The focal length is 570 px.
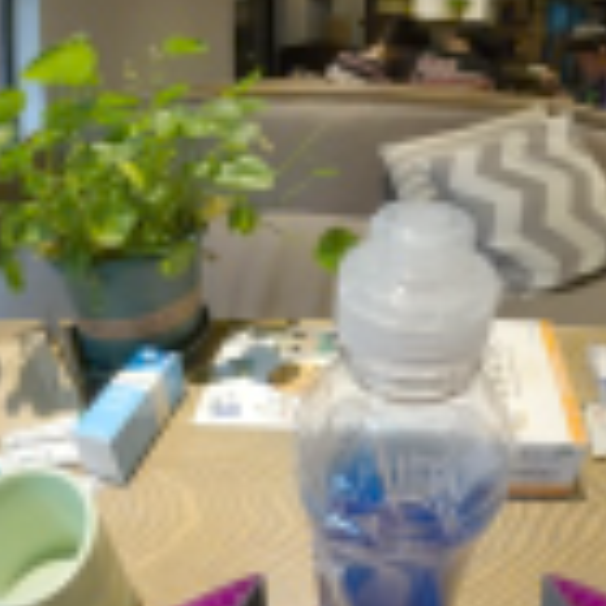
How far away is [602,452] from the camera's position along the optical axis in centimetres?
38.7

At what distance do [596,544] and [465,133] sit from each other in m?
1.163

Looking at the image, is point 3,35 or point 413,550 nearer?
point 413,550

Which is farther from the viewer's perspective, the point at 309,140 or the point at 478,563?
the point at 309,140

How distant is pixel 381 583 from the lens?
5.87 inches

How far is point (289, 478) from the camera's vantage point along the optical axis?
0.394m

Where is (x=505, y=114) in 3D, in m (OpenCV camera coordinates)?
(0.495, -0.499, 1.343)

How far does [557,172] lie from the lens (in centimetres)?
117.9

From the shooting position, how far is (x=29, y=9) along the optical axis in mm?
1497

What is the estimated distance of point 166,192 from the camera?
440mm

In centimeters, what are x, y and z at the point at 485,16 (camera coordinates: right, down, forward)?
(154.1, -270.7, 459.7)

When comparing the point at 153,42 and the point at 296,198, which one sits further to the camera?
the point at 153,42

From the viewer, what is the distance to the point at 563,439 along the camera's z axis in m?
0.336

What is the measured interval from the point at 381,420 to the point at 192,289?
41.1cm

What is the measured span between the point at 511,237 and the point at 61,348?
0.927 meters

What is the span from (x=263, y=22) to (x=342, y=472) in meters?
4.478

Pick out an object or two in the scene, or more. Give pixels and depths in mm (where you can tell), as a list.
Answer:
- water bottle (407, 472)
- green cup (16, 557): 302 mm

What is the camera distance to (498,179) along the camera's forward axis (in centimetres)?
118.5
